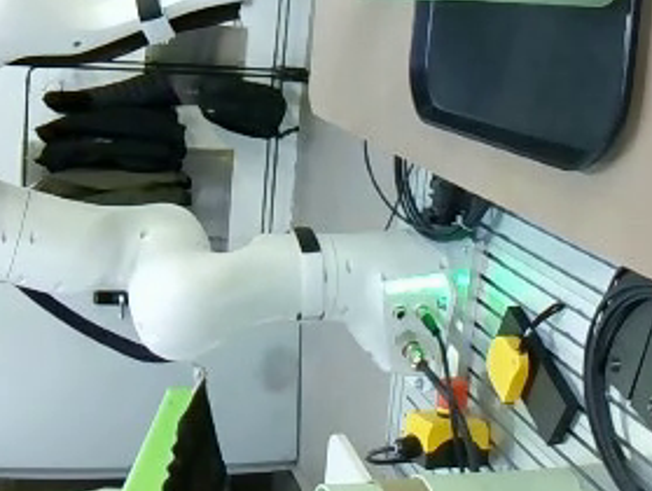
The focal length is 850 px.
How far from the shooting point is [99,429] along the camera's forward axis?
4608 millimetres

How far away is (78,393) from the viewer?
14.874 feet

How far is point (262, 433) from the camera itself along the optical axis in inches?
184.88

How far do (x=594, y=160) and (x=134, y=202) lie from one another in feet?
12.37

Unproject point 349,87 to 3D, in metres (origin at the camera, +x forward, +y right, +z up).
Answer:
(1.005, 0.027, 0.188)

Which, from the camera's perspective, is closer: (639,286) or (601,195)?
(601,195)

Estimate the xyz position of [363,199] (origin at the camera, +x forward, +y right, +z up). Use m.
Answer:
(3.599, 0.157, 0.192)

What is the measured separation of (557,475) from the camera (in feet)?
2.60

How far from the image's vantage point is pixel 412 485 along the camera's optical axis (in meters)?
0.74

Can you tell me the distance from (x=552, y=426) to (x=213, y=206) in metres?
3.84

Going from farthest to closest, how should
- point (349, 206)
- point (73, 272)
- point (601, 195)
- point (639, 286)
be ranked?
point (349, 206) → point (73, 272) → point (639, 286) → point (601, 195)

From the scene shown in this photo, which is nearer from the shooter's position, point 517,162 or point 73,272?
point 517,162

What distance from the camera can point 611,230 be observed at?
1.633ft

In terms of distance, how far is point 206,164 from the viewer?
176.67 inches

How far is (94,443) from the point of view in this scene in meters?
4.62

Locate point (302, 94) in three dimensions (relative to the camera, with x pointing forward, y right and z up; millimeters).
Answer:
(4453, -130, 795)

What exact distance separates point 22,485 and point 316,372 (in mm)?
1976

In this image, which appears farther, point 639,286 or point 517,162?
point 639,286

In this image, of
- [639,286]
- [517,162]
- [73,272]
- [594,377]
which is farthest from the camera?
[73,272]

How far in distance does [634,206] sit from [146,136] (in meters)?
3.75

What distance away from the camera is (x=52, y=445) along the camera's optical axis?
4567 millimetres

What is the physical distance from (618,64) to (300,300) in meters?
0.59

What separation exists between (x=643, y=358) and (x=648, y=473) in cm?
10.5
